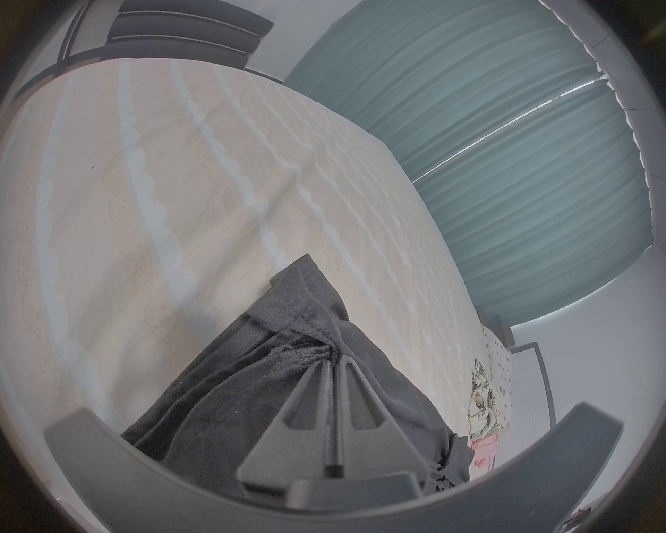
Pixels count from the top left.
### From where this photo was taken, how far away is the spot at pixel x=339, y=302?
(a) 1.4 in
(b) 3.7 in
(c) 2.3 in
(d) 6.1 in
d

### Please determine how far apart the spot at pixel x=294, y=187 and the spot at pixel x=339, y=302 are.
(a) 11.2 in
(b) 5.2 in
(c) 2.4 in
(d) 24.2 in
b

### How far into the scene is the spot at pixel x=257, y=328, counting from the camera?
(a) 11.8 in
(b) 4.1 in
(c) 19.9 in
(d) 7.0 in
b

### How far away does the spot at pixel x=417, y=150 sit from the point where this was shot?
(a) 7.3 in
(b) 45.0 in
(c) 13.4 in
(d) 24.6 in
b

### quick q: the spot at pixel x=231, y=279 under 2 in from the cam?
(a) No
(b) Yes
a

